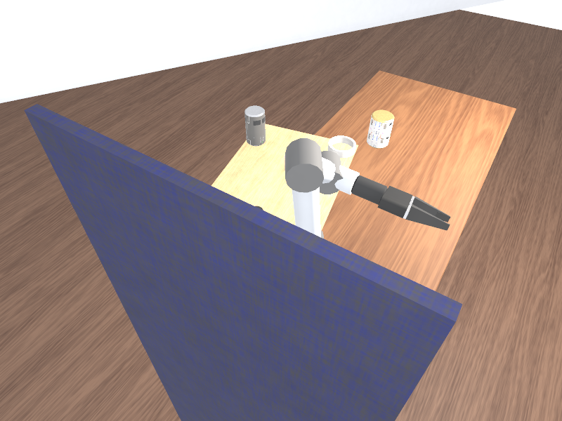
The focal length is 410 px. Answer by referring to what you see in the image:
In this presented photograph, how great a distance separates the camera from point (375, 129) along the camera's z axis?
1341 millimetres

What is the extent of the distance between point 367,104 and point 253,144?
20.34 inches

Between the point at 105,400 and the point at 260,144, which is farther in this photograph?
the point at 105,400

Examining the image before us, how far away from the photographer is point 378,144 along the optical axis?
1375 mm

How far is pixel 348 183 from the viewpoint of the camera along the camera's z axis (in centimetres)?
91.7

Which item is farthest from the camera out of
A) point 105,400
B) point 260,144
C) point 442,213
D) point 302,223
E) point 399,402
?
point 105,400

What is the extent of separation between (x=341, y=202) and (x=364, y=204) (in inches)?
2.67

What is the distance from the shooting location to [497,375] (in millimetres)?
1711

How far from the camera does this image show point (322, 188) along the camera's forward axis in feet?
3.091

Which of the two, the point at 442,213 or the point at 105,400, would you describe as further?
the point at 105,400

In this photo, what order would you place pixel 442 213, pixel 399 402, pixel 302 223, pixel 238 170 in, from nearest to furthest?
pixel 399 402, pixel 302 223, pixel 442 213, pixel 238 170

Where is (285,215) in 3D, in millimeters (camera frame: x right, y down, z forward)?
(13, 15, 1162)

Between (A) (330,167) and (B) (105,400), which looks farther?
(B) (105,400)

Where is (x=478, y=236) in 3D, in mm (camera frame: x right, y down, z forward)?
(1093, 142, 2253)

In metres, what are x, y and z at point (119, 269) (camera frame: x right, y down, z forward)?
(-0.301, 0.109, 0.760)

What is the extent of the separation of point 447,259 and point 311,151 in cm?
54.1

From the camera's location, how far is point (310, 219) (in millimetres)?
840

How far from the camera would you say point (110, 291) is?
1.987 m

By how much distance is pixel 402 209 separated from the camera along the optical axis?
0.854 meters

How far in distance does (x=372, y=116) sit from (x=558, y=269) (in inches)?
58.86

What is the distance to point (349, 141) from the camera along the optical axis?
54.71 inches

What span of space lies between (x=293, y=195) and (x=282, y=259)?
392mm

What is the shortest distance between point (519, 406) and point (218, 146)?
2.198 m
